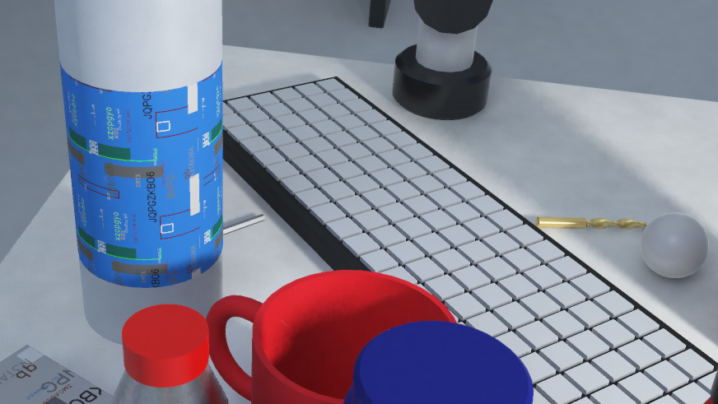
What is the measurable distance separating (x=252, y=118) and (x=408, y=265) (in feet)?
0.651

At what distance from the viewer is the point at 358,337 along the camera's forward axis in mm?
483

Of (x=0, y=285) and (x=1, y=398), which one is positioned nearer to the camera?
(x=1, y=398)

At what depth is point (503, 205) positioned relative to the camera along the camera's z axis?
0.651 metres

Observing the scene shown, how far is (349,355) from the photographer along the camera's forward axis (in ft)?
1.604

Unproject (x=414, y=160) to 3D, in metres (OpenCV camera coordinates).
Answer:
(0.038, -0.029, 0.689)

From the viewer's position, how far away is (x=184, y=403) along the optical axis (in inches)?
13.96

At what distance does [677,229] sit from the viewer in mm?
598

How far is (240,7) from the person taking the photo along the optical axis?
2839 mm

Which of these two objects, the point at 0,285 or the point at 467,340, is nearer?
the point at 467,340

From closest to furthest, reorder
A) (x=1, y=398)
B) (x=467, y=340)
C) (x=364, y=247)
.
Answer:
(x=467, y=340) → (x=1, y=398) → (x=364, y=247)

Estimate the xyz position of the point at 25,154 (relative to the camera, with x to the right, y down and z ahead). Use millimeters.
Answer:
(-690, -99, 2089)

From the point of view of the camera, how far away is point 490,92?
82.2 cm

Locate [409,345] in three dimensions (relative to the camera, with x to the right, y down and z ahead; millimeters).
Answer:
(18, 50, 352)

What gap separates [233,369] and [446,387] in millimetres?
172

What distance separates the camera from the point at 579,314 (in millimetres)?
555

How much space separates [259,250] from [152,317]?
0.835 ft

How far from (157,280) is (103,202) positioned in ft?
0.166

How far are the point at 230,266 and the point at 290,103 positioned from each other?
0.185 meters

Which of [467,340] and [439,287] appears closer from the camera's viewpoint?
[467,340]

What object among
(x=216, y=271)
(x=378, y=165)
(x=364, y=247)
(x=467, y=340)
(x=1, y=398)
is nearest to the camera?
(x=467, y=340)

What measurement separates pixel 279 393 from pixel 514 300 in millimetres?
203

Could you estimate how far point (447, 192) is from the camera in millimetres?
654
